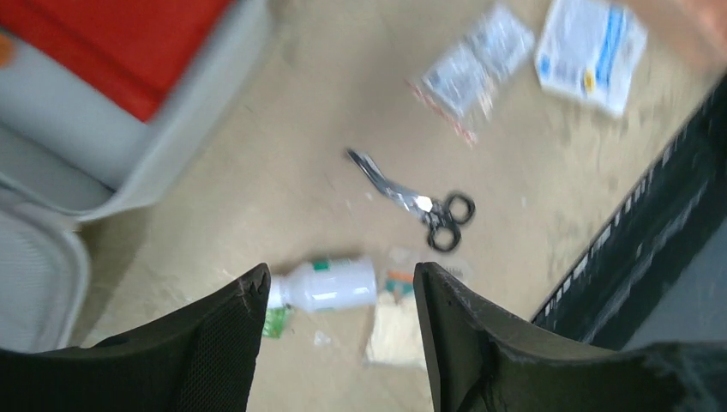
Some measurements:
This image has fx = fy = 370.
Q1. Is the bottle seen at <329, 285> leftwards compared to the claw?
A1. yes

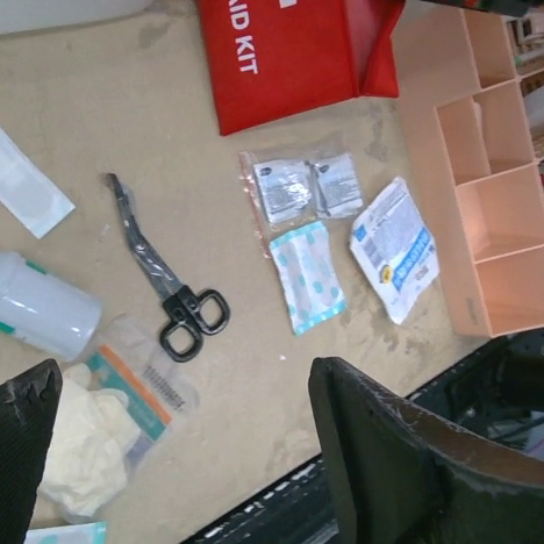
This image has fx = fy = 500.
Q2. Is the white bottle seen at <16, 299> leftwards compared to the claw?
A2. yes

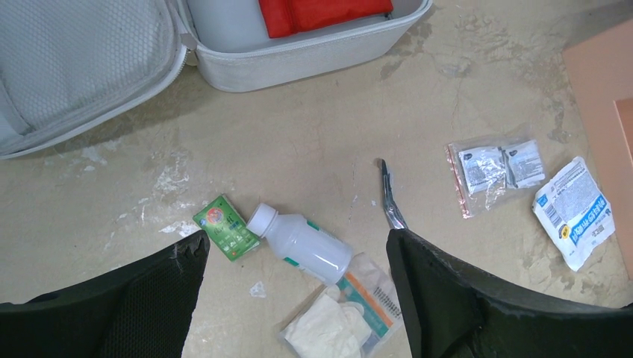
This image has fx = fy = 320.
Q3. Is the red pouch seen at <293, 16> leftwards compared to the claw?
A3. yes

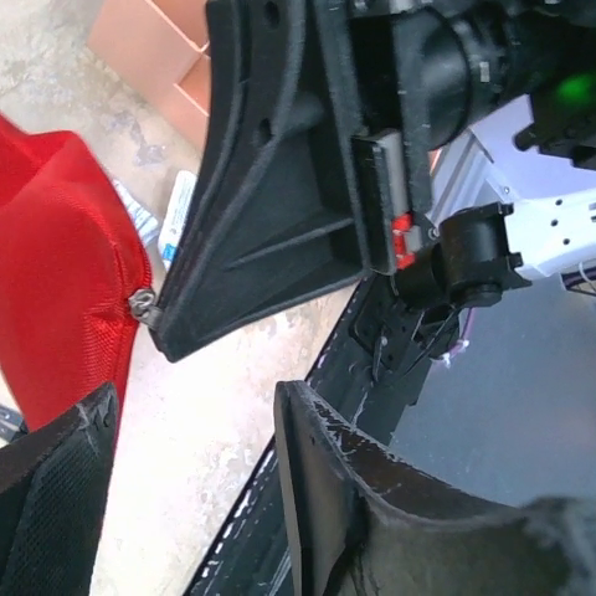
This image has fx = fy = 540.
Q4. Is the red pouch seen at <49, 247> leftwards compared to the claw?
A4. yes

